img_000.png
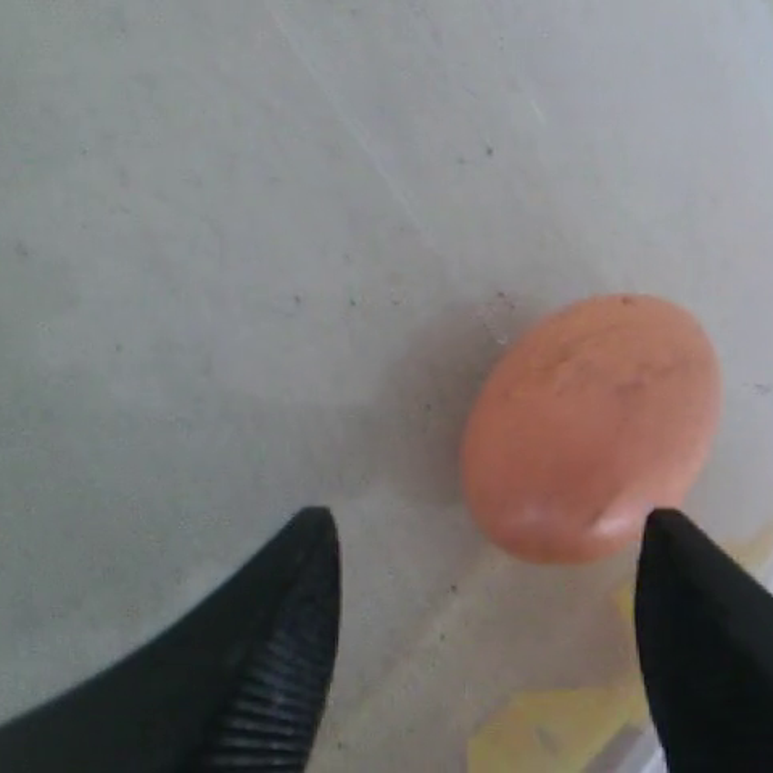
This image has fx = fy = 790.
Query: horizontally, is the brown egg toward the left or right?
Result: right
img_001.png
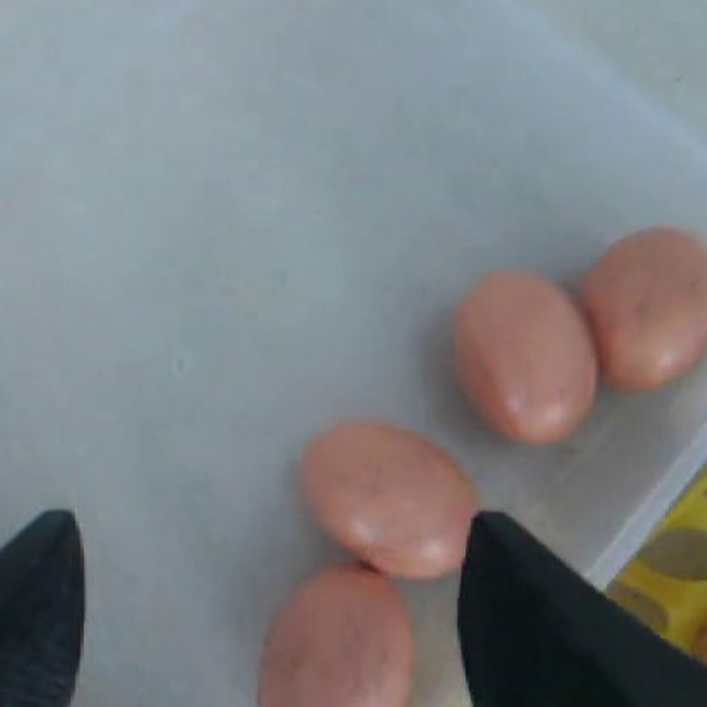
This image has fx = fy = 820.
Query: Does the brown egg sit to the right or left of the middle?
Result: right
